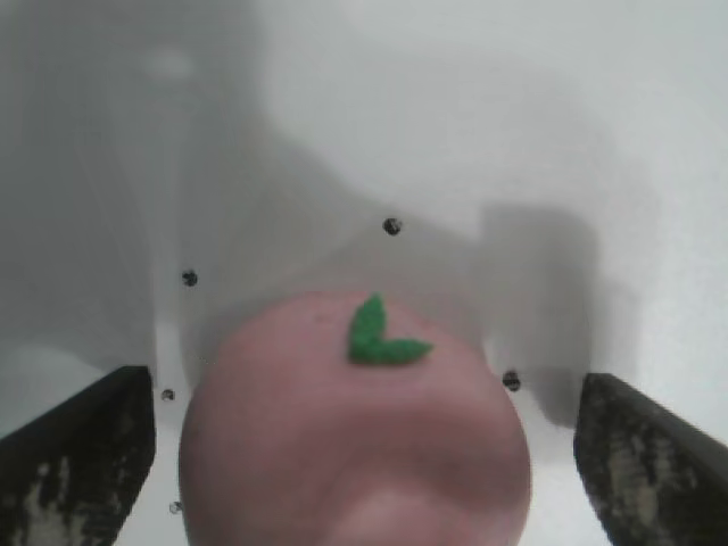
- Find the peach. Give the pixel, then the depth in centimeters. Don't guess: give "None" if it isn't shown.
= <354, 438>, 9.2cm
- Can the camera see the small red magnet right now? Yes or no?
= No.
